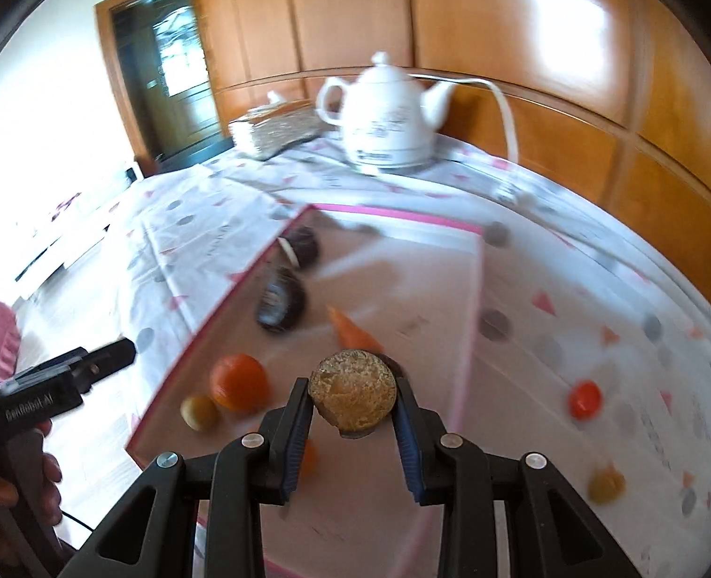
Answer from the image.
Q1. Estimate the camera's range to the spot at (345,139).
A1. 426mm.

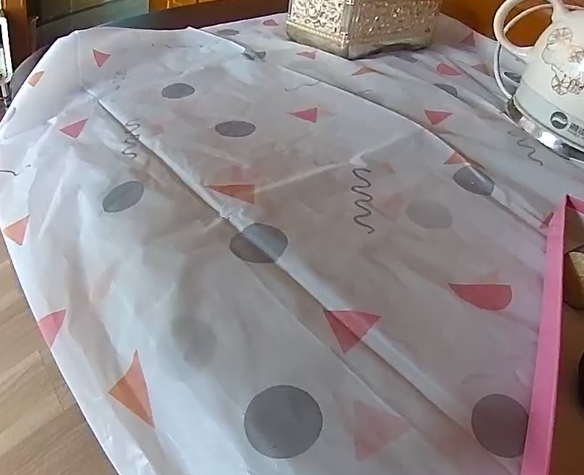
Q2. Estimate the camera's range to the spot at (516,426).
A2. 163mm.

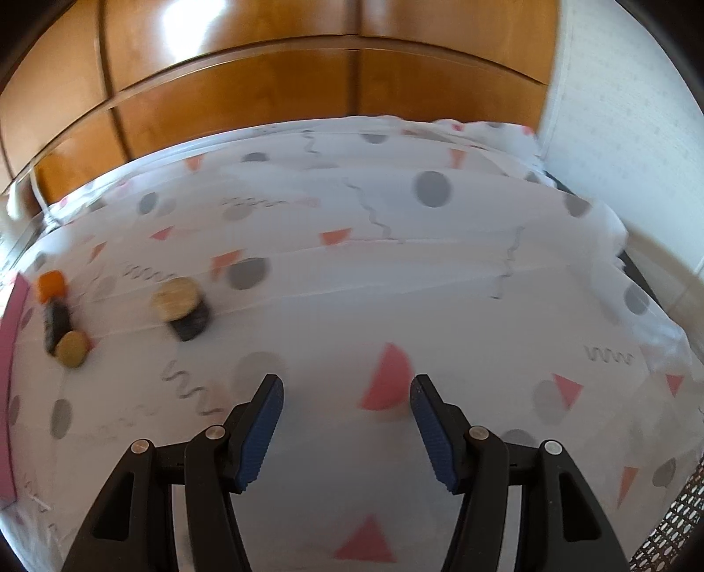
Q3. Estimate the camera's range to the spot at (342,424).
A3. 117mm.

